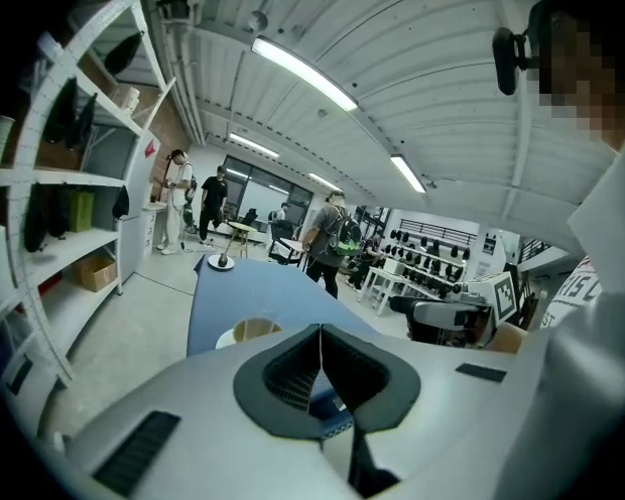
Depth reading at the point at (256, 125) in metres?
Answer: 2.55 meters
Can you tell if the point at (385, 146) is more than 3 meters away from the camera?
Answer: no
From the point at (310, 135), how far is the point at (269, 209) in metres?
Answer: 2.91 meters
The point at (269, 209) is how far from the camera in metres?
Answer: 5.00 meters
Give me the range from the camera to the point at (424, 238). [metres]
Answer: 2.96 meters
